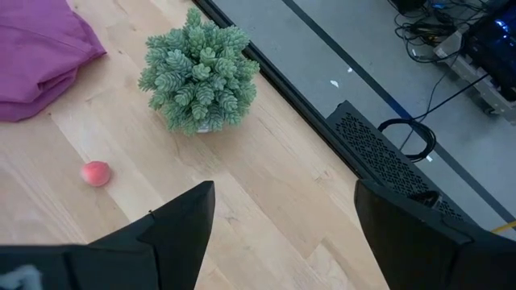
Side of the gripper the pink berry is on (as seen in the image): left
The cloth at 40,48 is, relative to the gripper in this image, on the left.
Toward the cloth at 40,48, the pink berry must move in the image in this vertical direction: up.
